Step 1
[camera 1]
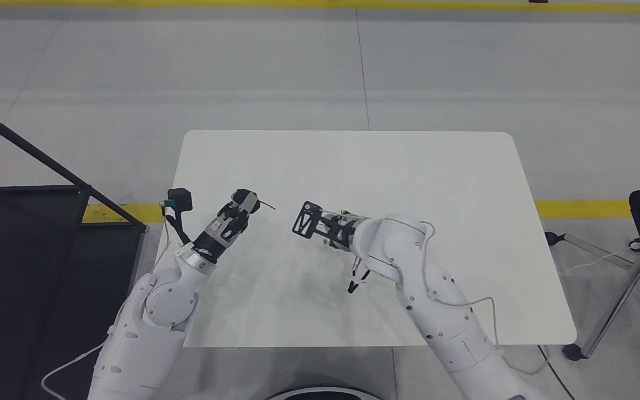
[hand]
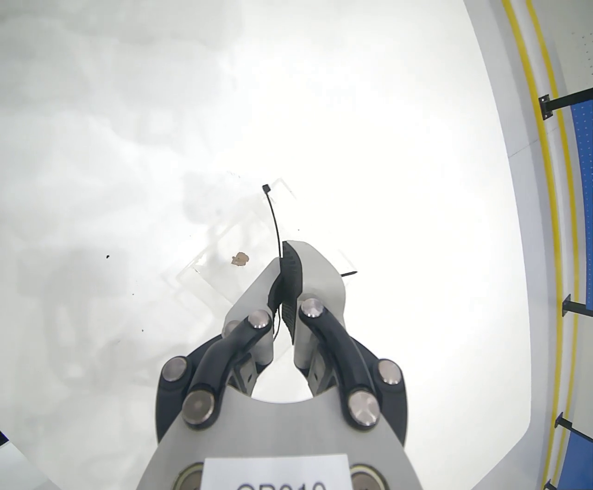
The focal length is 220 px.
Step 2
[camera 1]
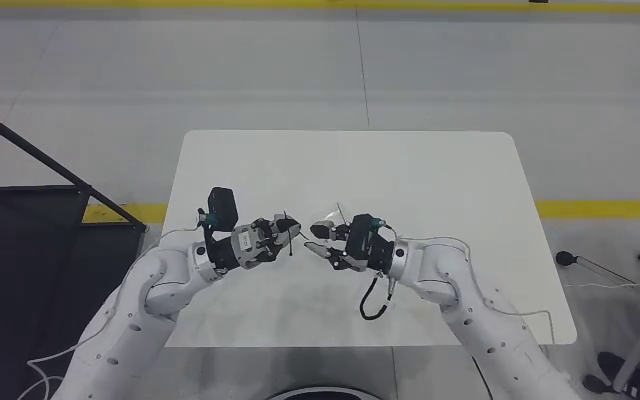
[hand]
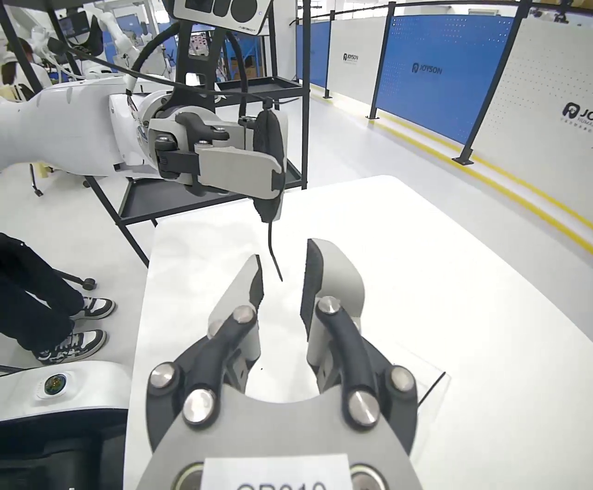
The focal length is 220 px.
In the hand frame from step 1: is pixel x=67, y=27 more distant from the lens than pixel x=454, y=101 No
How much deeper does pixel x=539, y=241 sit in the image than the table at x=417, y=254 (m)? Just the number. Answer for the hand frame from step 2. 0.734
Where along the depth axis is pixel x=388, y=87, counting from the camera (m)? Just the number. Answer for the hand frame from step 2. 1.702
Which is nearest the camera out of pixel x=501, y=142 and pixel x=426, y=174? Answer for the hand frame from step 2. pixel x=501, y=142
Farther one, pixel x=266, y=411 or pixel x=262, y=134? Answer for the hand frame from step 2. pixel x=262, y=134
